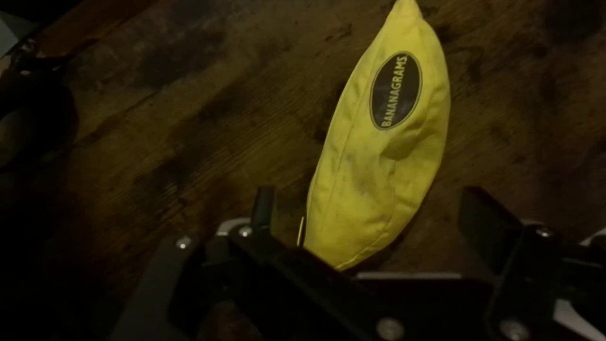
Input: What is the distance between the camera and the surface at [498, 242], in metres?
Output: 0.131
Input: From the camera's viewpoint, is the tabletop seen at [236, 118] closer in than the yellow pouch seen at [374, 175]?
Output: Nope.
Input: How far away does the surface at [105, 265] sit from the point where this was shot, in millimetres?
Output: 279
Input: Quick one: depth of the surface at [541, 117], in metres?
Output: 0.285
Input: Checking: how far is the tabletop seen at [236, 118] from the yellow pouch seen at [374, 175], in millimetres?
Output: 113
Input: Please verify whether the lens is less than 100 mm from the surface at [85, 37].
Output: Nope.
